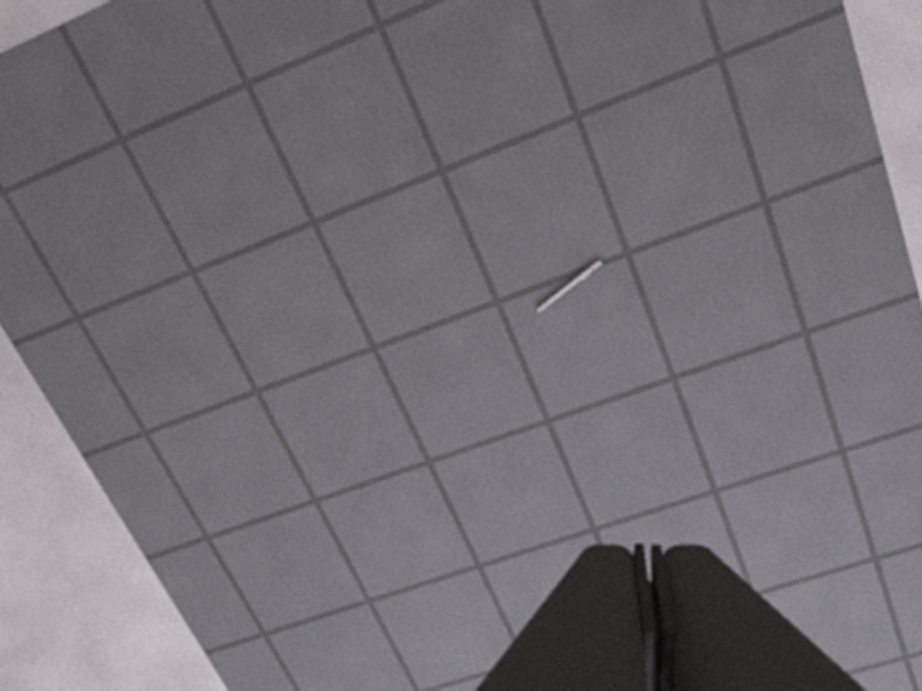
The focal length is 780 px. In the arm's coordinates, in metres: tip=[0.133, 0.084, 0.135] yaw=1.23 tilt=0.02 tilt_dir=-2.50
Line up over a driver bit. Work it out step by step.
Driver bit: at (569, 285)
Going straight down, the gripper lands at: (612, 281)
Gap right in the image ~ -0.018 m
Gap up in the image ~ -0.001 m
Image right, in the arm's axes = (cos(yaw), sin(yaw)) = (cos(1.23), sin(1.23)) = (0.334, 0.942)
Image up, in the arm's axes = (-sin(yaw), cos(yaw)) = (-0.942, 0.334)
Move = gap right * image right + gap up * image up = -0.018 * (0.334, 0.942) + (-0.001) * (-0.942, 0.334) = (-0.005, -0.017) m
Goal = tip + move = (0.133, 0.084) + (-0.005, -0.017) = (0.128, 0.067) m
Length of the move = sqrt((-0.005)**2 + (-0.017)**2) = 0.018 m
Lined up before the move (within 0.02 m)? 0.018 < 0.02, so yes
